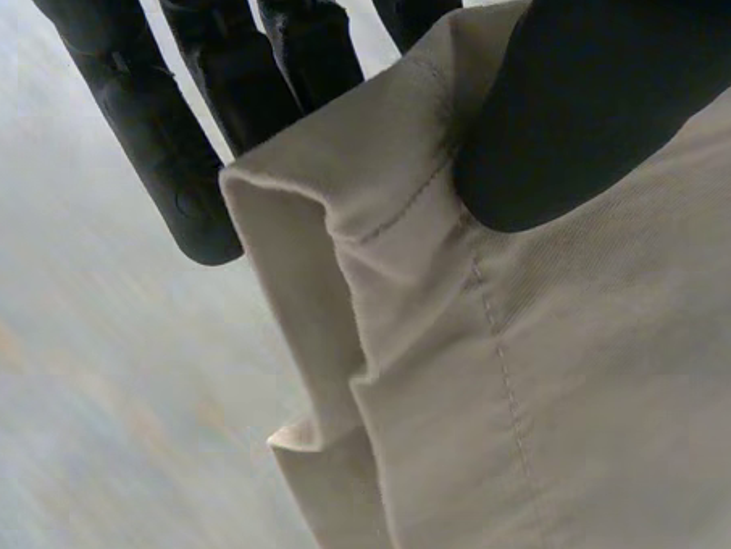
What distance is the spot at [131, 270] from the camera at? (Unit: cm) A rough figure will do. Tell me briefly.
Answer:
From the lens, the spot at [131, 270] is about 60 centimeters away.
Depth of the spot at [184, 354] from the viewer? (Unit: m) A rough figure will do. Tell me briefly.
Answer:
Along the camera's viewing axis, the spot at [184, 354] is 0.59 meters out.
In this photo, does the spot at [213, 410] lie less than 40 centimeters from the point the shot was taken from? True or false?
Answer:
false
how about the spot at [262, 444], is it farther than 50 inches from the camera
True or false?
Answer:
false
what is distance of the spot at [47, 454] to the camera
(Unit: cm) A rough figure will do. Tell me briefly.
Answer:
Seen from the camera, the spot at [47, 454] lies at a depth of 56 centimeters.
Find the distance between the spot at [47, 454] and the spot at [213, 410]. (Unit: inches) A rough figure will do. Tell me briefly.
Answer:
The spot at [47, 454] and the spot at [213, 410] are 6 inches apart.
